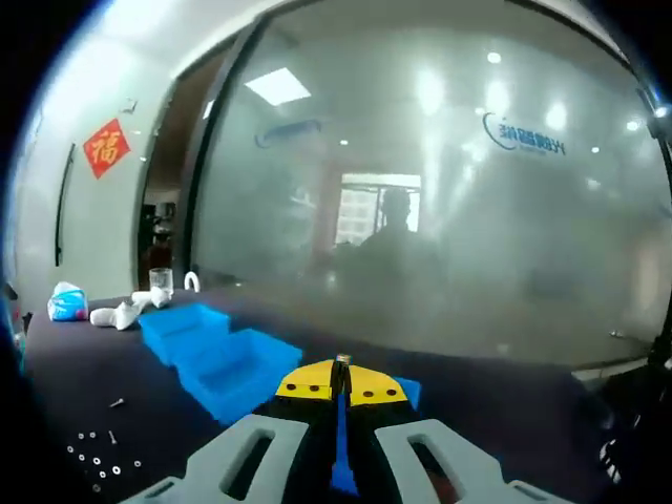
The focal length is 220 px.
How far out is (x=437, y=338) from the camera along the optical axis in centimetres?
43.7

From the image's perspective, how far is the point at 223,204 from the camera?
0.659 m

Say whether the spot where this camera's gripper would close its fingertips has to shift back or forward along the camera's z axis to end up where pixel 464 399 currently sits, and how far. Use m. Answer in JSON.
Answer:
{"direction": "forward", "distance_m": 0.130}

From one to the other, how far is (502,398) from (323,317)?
1.424 feet

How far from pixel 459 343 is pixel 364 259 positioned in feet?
0.938

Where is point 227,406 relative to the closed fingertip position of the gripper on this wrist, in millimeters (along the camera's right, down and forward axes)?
(-141, 104, 47)

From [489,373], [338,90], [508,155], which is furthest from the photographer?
[338,90]

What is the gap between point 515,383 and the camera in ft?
0.895

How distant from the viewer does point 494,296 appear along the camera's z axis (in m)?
0.391

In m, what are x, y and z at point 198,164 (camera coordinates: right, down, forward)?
(-0.593, -0.379, 0.687)

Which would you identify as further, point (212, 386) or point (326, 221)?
point (326, 221)

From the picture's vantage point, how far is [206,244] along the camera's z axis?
70.4 centimetres

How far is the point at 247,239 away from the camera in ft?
2.030

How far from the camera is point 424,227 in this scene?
1.443 feet

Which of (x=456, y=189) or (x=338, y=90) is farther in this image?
(x=338, y=90)

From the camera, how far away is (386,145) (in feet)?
1.495

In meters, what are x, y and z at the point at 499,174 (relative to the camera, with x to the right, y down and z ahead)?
(0.325, -0.180, 0.371)

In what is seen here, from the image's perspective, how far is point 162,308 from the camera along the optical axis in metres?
0.430

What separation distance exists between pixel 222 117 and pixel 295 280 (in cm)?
76.1

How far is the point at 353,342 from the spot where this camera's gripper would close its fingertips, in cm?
36.8

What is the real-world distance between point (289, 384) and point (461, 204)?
0.450m

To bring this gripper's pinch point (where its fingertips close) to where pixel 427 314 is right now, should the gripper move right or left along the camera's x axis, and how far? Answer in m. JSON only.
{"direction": "right", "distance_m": 0.161}

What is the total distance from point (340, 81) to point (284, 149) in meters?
0.263

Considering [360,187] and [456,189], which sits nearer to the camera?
[456,189]

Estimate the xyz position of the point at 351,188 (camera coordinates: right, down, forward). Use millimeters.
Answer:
(9, -161, 493)

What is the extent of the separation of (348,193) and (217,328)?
1.303 feet

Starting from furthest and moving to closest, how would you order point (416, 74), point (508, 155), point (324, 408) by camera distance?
point (416, 74) > point (508, 155) > point (324, 408)
